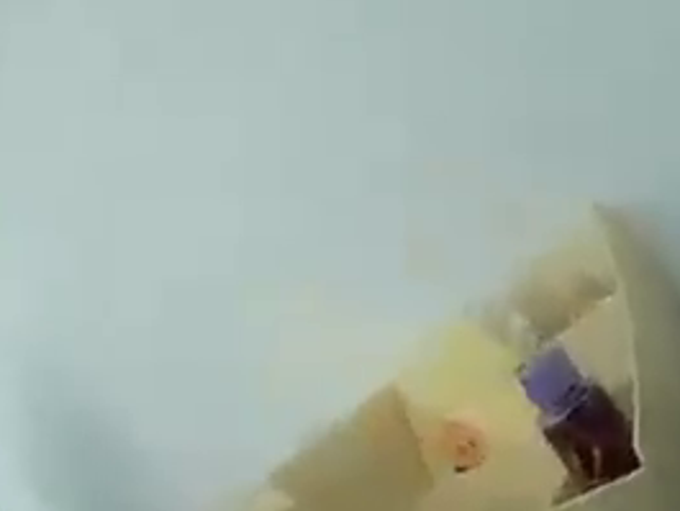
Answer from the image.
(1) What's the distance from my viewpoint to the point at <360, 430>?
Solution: Roughly 39.4 centimeters.
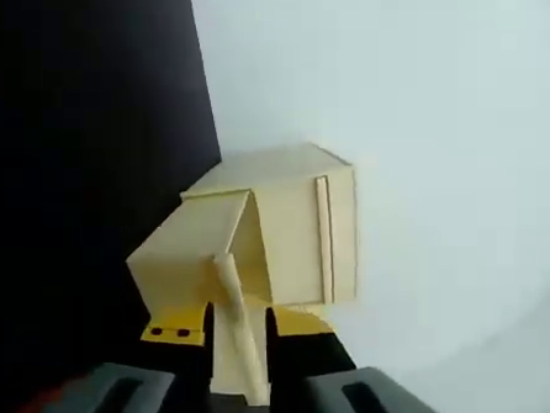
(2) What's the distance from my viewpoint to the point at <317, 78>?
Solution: Roughly 32.9 centimeters.
